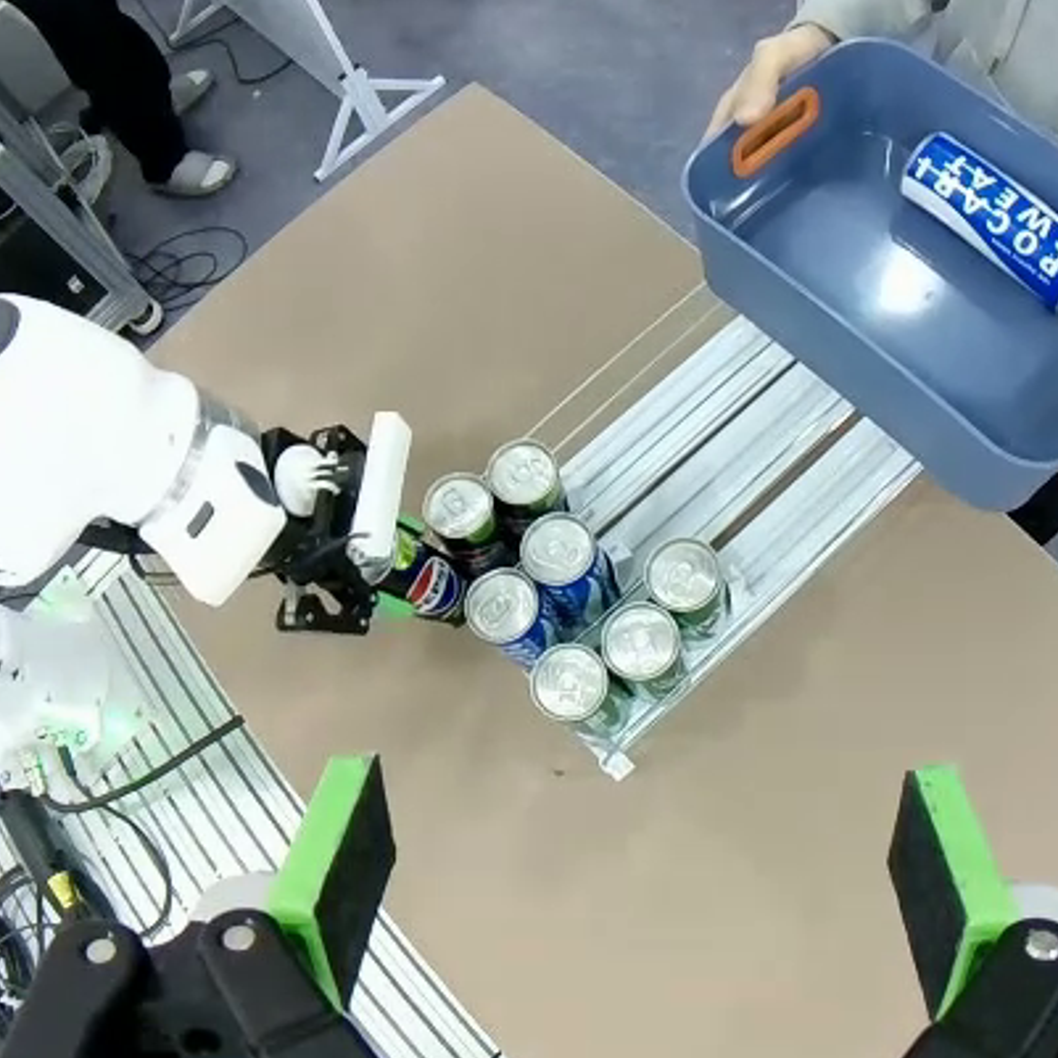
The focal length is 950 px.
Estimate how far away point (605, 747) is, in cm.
72.6
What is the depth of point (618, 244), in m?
0.88
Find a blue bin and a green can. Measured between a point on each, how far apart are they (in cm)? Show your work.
Blue bin: at (993, 389), depth ≈ 59.0 cm
Green can: at (642, 639), depth ≈ 61.3 cm
Difference across the image ≈ 28.3 cm
Depth difference = 61.3 - 59.0 = 2.3 cm
Distance = √(difference across the image² + depth difference²) = √(28.3² + 2.3²) = 28.4 cm
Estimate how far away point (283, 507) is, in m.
0.48
